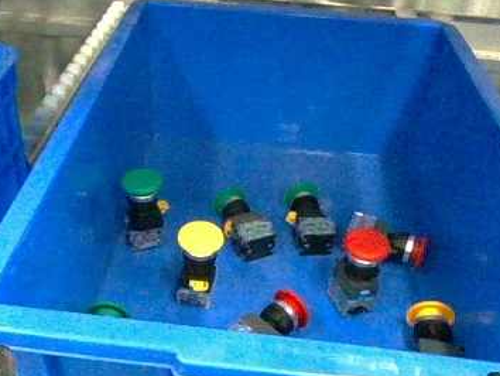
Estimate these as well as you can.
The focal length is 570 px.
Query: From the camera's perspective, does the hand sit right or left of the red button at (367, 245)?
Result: left
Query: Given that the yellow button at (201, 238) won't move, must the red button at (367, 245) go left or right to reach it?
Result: left
